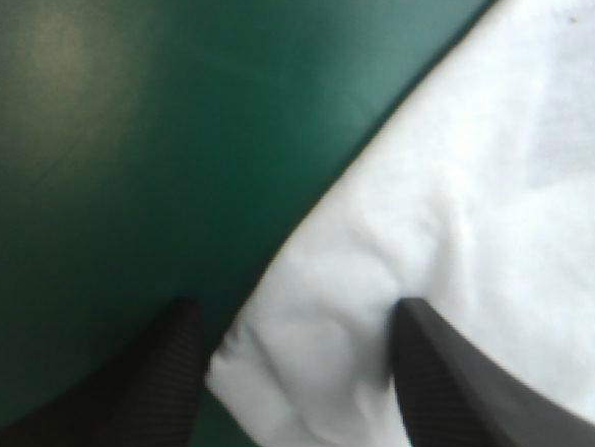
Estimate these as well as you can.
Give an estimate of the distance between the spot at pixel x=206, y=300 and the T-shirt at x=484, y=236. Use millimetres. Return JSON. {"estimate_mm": 63}
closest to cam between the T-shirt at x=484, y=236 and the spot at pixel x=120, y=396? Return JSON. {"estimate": "spot at pixel x=120, y=396"}
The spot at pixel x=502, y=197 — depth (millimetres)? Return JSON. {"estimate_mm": 108}
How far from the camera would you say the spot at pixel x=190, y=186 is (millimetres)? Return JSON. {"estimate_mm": 104}
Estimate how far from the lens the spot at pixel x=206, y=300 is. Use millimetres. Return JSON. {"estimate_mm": 115}
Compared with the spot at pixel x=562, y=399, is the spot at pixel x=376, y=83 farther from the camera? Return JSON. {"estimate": false}
